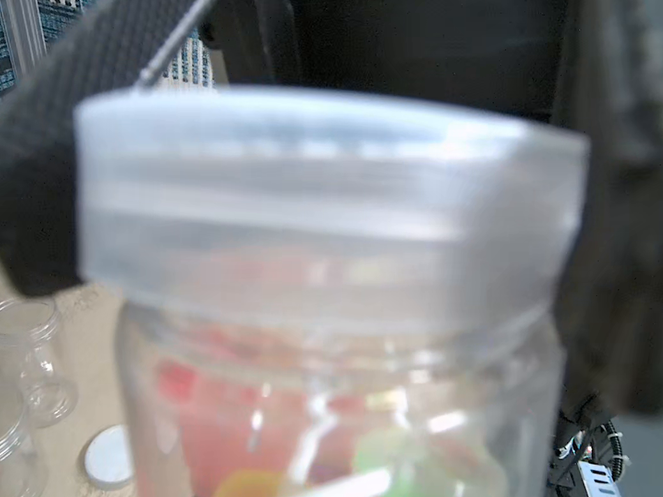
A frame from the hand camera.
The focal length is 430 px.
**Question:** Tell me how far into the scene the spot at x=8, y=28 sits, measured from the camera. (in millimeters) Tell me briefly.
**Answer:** In camera coordinates, the spot at x=8, y=28 has a depth of 616 mm.

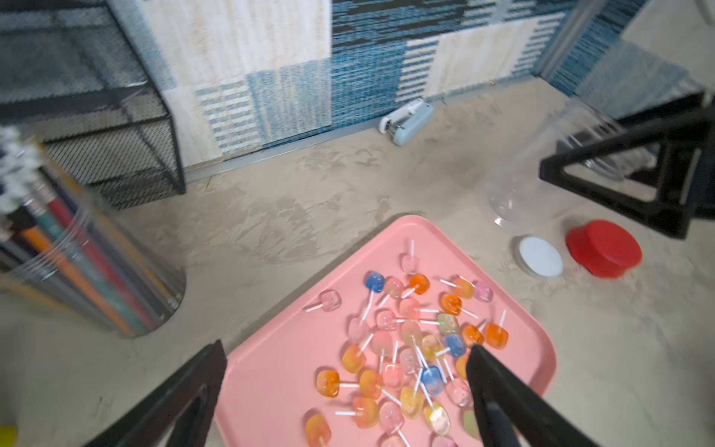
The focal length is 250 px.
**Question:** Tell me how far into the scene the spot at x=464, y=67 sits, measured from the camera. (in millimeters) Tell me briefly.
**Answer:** In camera coordinates, the spot at x=464, y=67 has a depth of 513 mm.

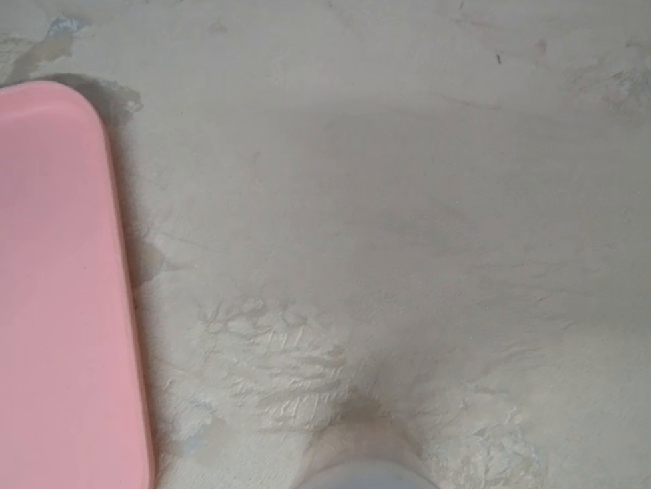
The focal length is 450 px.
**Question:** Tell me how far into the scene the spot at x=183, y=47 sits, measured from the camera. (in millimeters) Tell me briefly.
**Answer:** In camera coordinates, the spot at x=183, y=47 has a depth of 269 mm.

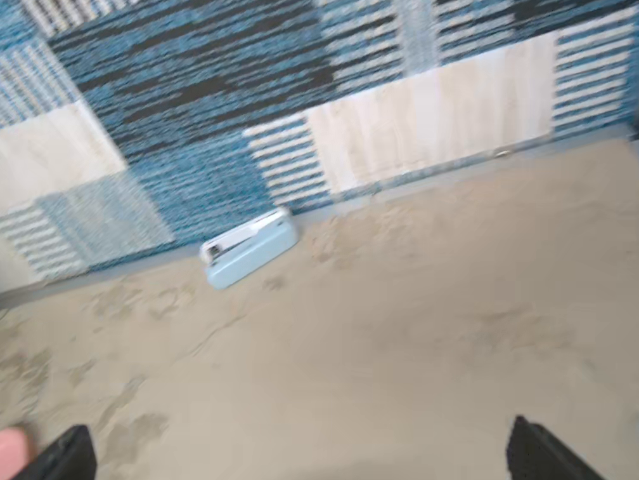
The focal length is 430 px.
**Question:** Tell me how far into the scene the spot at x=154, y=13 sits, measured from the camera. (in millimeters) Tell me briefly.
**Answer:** In camera coordinates, the spot at x=154, y=13 has a depth of 374 mm.

